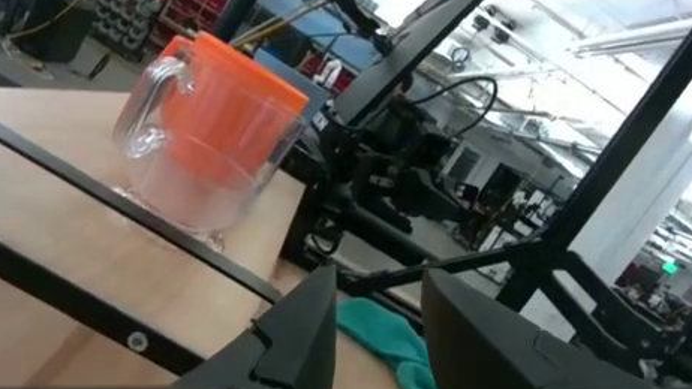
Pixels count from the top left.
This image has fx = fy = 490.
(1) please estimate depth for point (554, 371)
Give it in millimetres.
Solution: Roughly 61 mm.
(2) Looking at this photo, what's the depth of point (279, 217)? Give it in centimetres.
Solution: Its depth is about 38.5 cm.
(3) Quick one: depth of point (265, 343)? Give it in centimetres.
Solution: Approximately 6.9 cm.
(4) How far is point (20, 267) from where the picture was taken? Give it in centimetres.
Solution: Roughly 16.6 cm.
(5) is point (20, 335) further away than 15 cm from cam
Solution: yes
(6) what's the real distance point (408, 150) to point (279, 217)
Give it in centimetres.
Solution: I get 31.3 cm.
